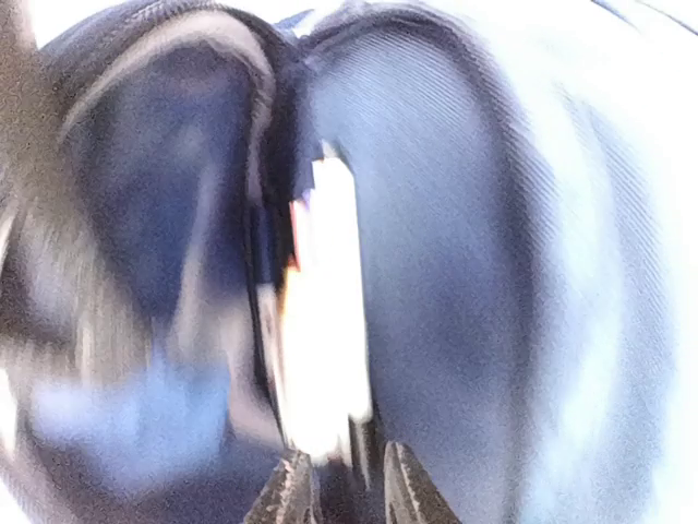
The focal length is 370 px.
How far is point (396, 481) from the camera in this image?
0.241 ft

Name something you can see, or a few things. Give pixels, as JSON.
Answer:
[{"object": "student bag", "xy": [525, 274]}]

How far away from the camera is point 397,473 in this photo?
0.075 m

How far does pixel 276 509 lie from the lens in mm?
64
